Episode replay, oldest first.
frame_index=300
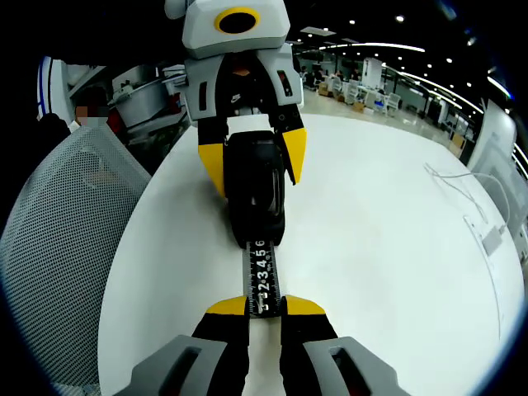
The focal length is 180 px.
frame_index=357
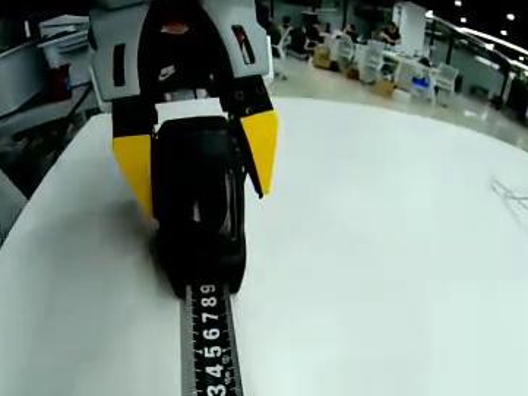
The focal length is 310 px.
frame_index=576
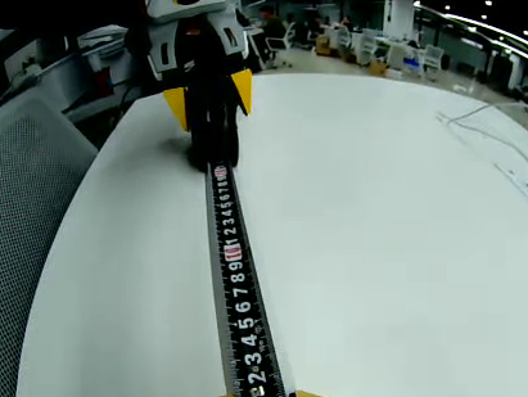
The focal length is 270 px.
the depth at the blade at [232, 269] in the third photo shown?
approx. 16 cm
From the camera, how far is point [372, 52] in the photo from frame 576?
approx. 357 cm
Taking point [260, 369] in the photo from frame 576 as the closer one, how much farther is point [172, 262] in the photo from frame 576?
approx. 6 cm
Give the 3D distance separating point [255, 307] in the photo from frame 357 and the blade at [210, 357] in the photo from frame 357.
approx. 4 cm
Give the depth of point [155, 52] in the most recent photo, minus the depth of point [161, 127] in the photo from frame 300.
-59 cm
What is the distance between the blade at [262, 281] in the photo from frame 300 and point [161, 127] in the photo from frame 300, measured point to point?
approx. 111 cm
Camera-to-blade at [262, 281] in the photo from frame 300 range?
approx. 12 cm
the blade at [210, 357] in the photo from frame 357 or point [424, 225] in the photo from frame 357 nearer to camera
the blade at [210, 357] in the photo from frame 357
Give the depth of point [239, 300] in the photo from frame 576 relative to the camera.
approx. 15 cm
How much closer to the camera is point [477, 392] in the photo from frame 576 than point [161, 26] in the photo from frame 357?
7 cm
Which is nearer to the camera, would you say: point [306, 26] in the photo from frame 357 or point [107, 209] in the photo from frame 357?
point [107, 209] in the photo from frame 357
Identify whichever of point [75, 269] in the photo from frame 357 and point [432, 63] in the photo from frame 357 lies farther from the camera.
point [432, 63] in the photo from frame 357
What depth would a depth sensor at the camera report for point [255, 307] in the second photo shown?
approx. 16 cm
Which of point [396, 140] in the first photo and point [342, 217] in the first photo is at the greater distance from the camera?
point [396, 140] in the first photo
